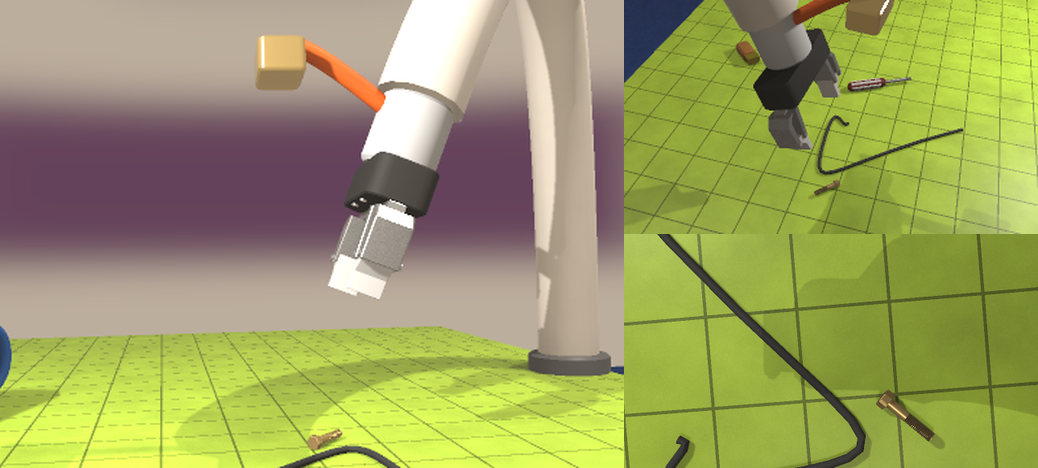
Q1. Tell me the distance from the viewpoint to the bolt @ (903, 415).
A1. Seen from the camera, the bolt @ (903, 415) lies at a depth of 24.5 centimeters.

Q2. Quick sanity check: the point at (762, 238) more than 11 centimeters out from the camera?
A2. yes

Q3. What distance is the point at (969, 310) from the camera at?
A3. From the viewpoint of this photo, the point at (969, 310) is 25.0 centimeters away.

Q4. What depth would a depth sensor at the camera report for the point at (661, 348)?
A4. In this image, the depth of the point at (661, 348) is roughly 26.6 centimeters.

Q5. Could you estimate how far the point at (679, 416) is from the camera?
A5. The point at (679, 416) is at a depth of 26.5 centimeters.

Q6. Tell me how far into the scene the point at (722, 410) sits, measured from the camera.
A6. The estimated depth of the point at (722, 410) from the camera is 26.2 centimeters.

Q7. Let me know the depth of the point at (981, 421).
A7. The point at (981, 421) has a depth from the camera of 24.9 centimeters.

